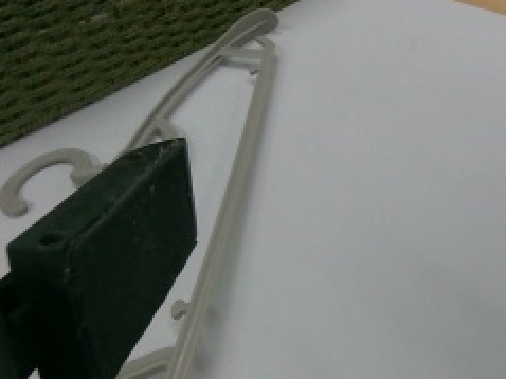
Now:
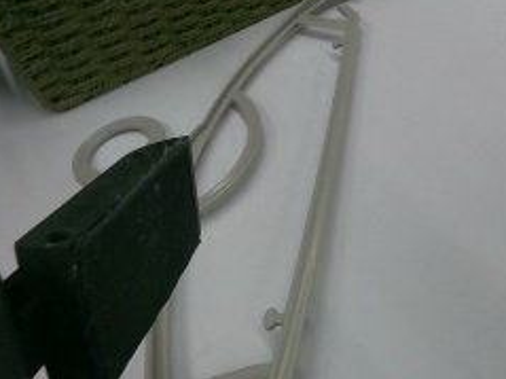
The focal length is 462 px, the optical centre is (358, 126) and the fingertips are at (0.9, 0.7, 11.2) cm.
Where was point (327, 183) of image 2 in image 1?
[236, 189]
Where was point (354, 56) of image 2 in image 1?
[269, 80]
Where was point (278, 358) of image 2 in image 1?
[181, 341]
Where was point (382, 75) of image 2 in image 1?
[294, 94]
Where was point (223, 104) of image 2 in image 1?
[147, 132]
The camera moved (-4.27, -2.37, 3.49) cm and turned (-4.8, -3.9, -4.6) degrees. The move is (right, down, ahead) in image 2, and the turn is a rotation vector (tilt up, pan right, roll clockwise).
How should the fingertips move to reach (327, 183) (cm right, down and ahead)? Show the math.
Match in image 1: (236, 189)
Lens distortion: small
Without the rotation = (236, 189) rotated by (4.8, 3.9, 4.6) degrees = (267, 141)
Disparity in x = 267 − 327 = -60 px
Pixels from centre = 267 − 358 = -91 px
Depth = (focal length × move right − pixels from centre × move ahead) / disparity = (462 × (-4.27) − (-91) × 3.49) / (-60) = (-1972.74 − (-317.59)) / (-60) = -1655.15 / (-60) = 27.6 cm
Right of the camera = (x − centre x) × depth / focal length = (327 − 358) × 27.6 / 462 = -1.9 cm
Down from the camera = (y − centre y) × depth / focal length = (183 − 126) × 27.6 / 462 = 3.4 cm
From the fingertips = (right, down, depth) − fingertips = (-1.9, 3.4, 27.6) − (0.9, 0.7, 11.2) = (-2.8, 2.7, 16.4) cm
If I closed now, would that point be between the fingertips? no
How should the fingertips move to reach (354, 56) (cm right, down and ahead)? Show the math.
Match in image 1: (269, 80)
Lens distortion: small
Without the rotation = (269, 80) rotated by (4.8, 3.9, 4.6) degrees = (306, 35)
Disparity in x = 306 − 354 = -48 px
Pixels from centre = 306 − 358 = -52 px
Depth = (focal length × move right − pixels from centre × move ahead) / disparity = (462 × (-4.27) − (-52) × 3.49) / (-48) = (-1972.74 − (-181.48)) / (-48) = -1791.26 / (-48) = 37.3 cm
Right of the camera = (x − centre x) × depth / focal length = (354 − 358) × 37.3 / 462 = -0.3 cm
Down from the camera = (y − centre y) × depth / focal length = (56 − 126) × 37.3 / 462 = -5.7 cm
From the fingertips = (right, down, depth) − fingertips = (-0.3, -5.7, 37.3) − (0.9, 0.7, 11.2) = (-1.2, -6.4, 26.1) cm
If I closed now, would that point be between the fingertips? no
